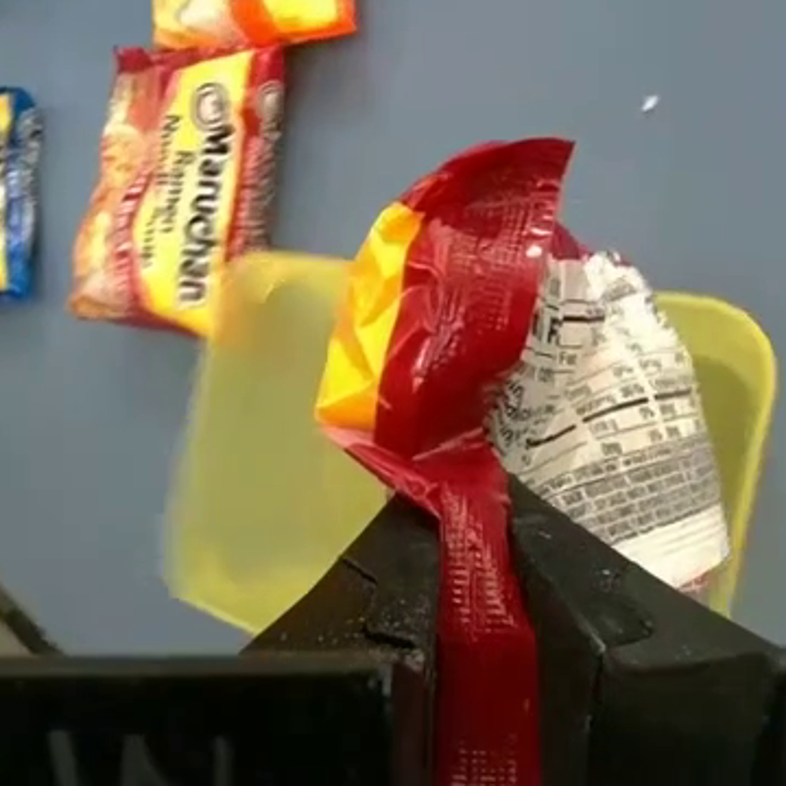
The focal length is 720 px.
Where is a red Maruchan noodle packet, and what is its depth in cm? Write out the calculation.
Position in the image: (182, 197)
Endpoints: (158, 326), (201, 50)
Apparent size = sqrt((201 - 158)**2 + (326 - 50)**2) = 279 px
Real size ~ 12.7 cm
Distance from the camera = focal length * real size / apparent size = 720 * 12.7 / 279 = 32.8 cm
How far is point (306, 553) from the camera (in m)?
0.30
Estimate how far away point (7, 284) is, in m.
0.41
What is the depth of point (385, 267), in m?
0.10
